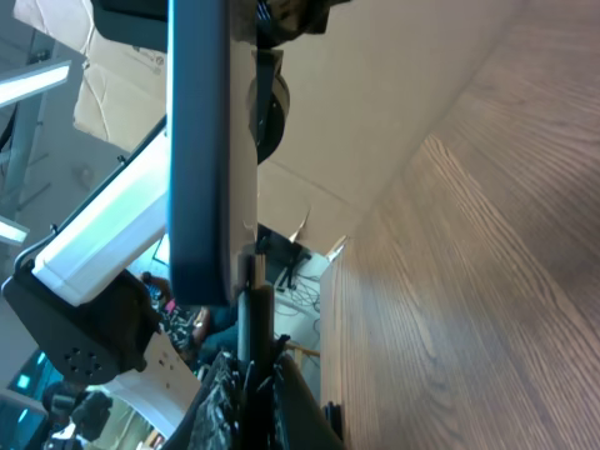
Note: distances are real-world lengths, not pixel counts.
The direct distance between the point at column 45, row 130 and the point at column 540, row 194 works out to 476.5 cm.
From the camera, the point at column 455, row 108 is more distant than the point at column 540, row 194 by 30.4 cm.
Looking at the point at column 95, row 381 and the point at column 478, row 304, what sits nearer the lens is the point at column 95, row 381.
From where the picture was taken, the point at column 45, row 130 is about 407.4 cm away.
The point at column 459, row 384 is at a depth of 44.8 cm.
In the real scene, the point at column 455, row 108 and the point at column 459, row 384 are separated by 53.2 cm, point to point.
